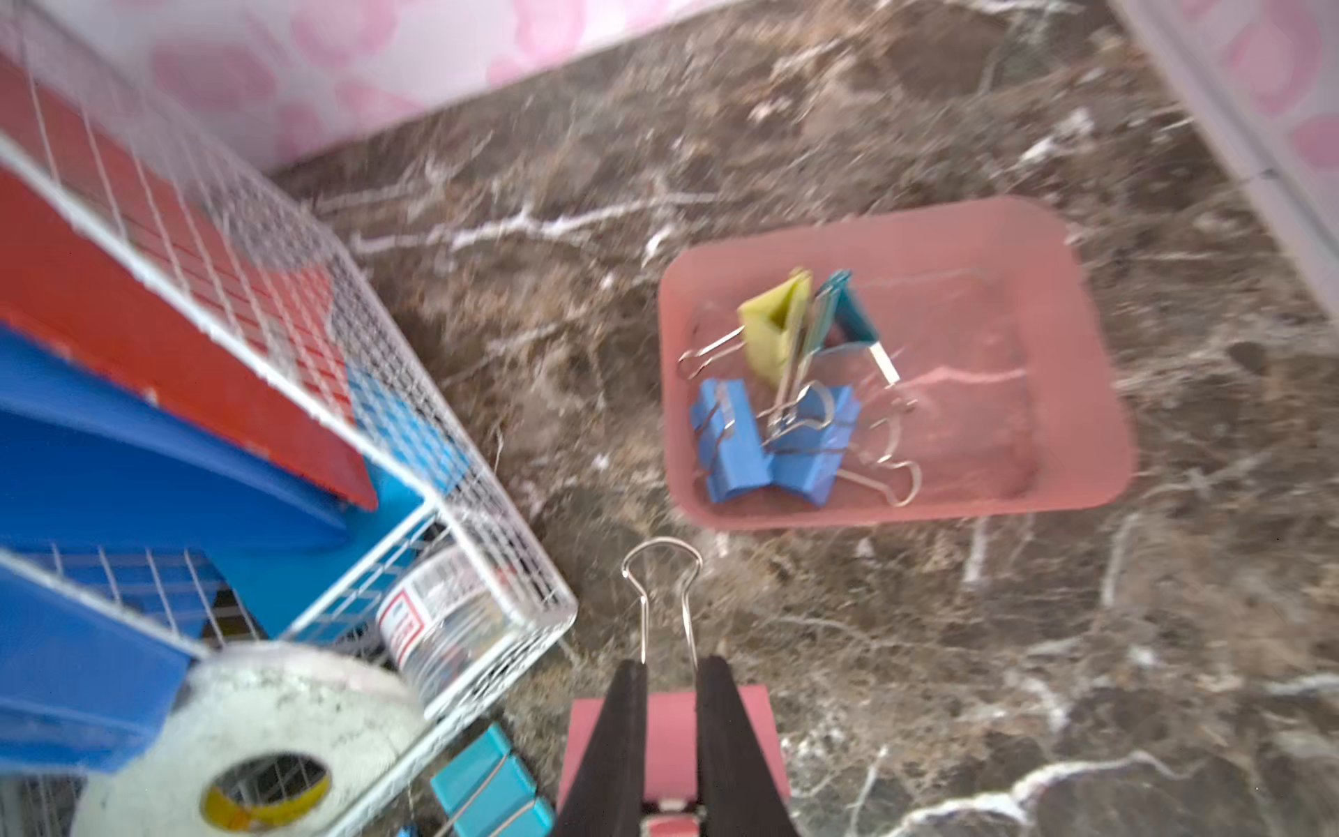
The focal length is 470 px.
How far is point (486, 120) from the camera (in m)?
0.350
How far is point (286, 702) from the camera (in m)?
0.176
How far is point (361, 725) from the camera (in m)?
0.190
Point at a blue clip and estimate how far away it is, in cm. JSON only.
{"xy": [732, 455], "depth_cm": 21.7}
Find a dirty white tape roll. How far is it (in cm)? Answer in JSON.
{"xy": [276, 695], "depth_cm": 17.4}
